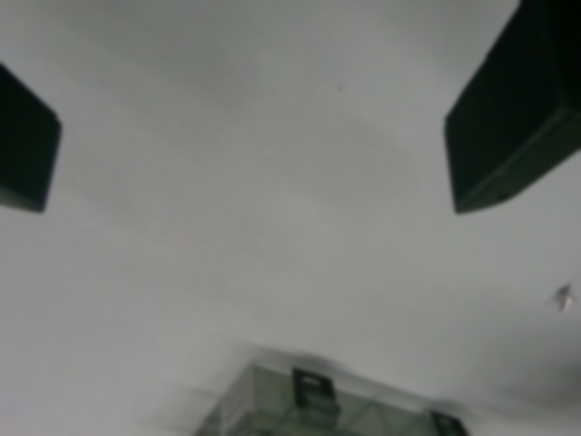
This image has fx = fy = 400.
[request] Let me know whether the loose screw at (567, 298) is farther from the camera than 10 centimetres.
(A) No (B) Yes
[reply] (B) Yes
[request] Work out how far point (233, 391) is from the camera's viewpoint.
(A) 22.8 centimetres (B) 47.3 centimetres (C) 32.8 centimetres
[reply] (A) 22.8 centimetres
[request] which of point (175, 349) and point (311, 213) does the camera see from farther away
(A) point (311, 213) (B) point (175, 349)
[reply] (B) point (175, 349)
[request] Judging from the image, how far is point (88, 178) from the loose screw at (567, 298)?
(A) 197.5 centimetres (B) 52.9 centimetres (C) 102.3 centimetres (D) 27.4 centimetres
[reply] (D) 27.4 centimetres
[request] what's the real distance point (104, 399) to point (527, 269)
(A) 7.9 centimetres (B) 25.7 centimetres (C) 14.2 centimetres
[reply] (B) 25.7 centimetres
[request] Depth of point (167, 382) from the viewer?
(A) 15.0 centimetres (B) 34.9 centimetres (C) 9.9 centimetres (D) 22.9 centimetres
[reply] (D) 22.9 centimetres
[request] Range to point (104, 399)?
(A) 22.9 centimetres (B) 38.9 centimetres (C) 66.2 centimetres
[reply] (A) 22.9 centimetres
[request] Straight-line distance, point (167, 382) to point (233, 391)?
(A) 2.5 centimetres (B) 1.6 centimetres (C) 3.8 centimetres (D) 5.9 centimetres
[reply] (C) 3.8 centimetres
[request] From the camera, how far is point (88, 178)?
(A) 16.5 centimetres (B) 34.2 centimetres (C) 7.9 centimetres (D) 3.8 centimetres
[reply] (A) 16.5 centimetres
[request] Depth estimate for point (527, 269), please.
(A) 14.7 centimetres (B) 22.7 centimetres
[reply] (B) 22.7 centimetres
